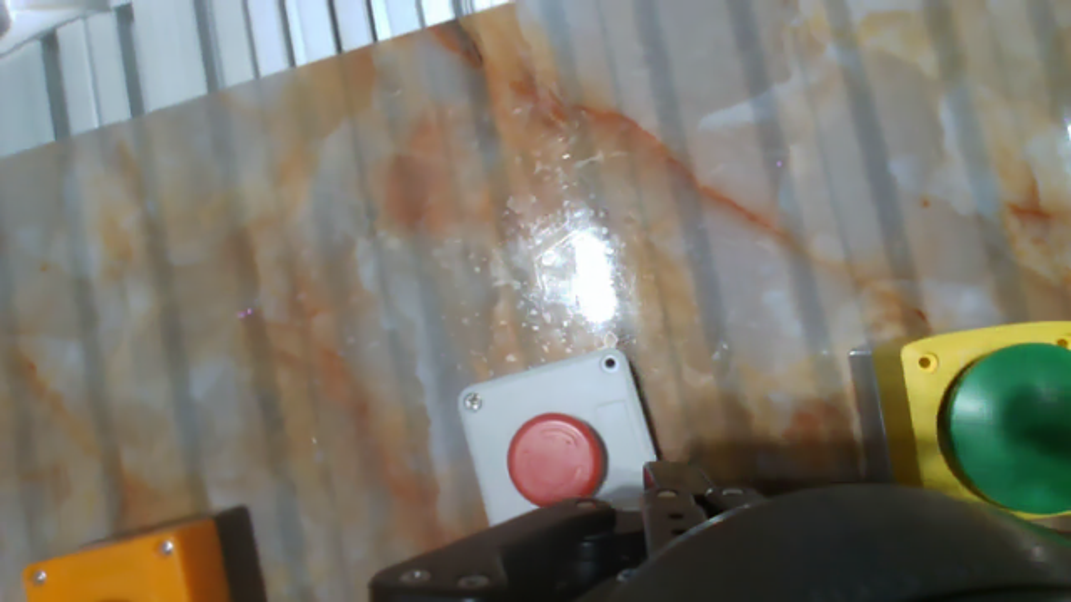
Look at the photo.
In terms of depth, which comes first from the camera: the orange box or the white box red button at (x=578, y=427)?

the white box red button

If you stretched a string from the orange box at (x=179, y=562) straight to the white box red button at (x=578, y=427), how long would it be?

approx. 0.185 metres

